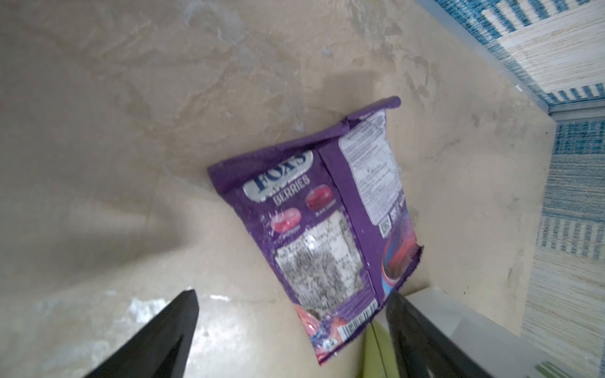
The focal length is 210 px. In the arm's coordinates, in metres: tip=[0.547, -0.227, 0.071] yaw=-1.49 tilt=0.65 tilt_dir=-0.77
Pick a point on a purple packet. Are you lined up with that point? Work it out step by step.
Purple packet: at (314, 192)
Spot straight below the gripper: (251, 263)
Offset right in the image ≈ 0.030 m
Offset up in the image ≈ 0.044 m
Image right, in the arm's axes = (cos(yaw), sin(yaw)) = (cos(-1.49), sin(-1.49)) = (0.081, -0.997)
Image up, in the arm's axes = (-sin(yaw), cos(yaw)) = (0.997, 0.081)
Move = offset right * image right + offset up * image up = 0.030 * (0.081, -0.997) + 0.044 * (0.997, 0.081) = (0.046, -0.026) m
Goal = tip + move = (0.547, -0.227) + (0.046, -0.026) = (0.593, -0.253) m
Length of the move = sqrt(0.046^2 + (-0.026)^2) = 0.053 m
Lined up (within 0.02 m)? 0.053 >= 0.02, so no
